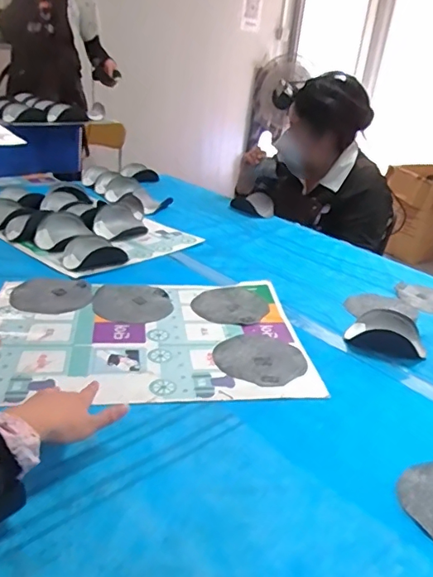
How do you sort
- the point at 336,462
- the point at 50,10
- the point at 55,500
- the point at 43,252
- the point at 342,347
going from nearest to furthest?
the point at 55,500
the point at 336,462
the point at 342,347
the point at 43,252
the point at 50,10

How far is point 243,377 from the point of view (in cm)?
75.6

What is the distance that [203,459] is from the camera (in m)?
0.592

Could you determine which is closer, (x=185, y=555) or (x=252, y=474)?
(x=185, y=555)

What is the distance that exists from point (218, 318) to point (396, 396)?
0.338 meters

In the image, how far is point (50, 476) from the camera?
1.832ft

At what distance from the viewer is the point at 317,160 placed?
1.586 metres

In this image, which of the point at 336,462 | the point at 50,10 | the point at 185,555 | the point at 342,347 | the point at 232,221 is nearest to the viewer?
the point at 185,555

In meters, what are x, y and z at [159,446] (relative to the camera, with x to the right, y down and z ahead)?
(-0.071, 0.196, 0.610)

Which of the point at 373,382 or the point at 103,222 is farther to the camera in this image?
the point at 103,222

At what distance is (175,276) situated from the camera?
3.636 feet

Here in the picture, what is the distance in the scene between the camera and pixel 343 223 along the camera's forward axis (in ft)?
5.041

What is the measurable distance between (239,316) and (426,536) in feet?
1.648

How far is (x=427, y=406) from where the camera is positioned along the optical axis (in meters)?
0.736

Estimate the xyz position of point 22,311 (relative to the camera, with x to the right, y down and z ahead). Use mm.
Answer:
(-352, 43, 918)

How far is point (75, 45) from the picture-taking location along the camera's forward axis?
254.4 centimetres

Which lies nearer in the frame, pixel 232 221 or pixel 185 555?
pixel 185 555

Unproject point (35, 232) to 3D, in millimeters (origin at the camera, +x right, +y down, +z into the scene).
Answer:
(-434, -133, 1225)

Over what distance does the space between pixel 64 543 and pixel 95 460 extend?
0.115m

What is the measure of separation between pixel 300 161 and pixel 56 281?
2.957ft

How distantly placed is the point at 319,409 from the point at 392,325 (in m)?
0.292

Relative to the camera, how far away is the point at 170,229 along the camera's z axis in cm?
135.5

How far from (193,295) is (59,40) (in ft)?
7.095
